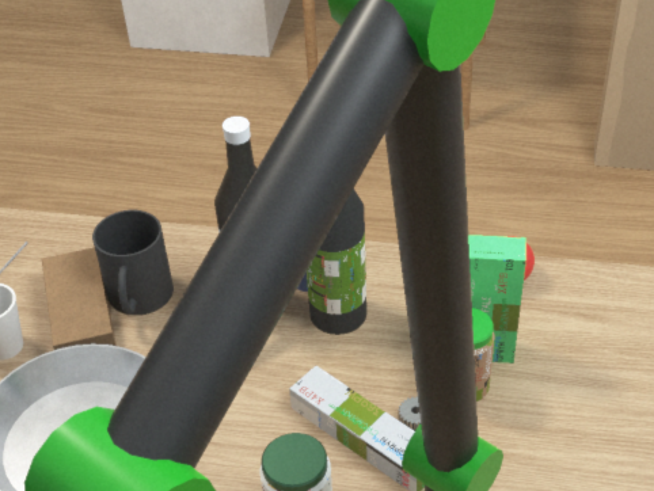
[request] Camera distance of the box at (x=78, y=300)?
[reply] 1.45 metres
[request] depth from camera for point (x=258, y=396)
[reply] 1.38 metres
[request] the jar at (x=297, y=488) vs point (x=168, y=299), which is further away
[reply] Point (x=168, y=299)
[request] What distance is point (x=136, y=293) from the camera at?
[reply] 1.46 metres
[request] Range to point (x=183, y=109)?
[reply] 2.88 metres
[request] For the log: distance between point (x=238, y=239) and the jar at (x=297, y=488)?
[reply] 0.58 metres
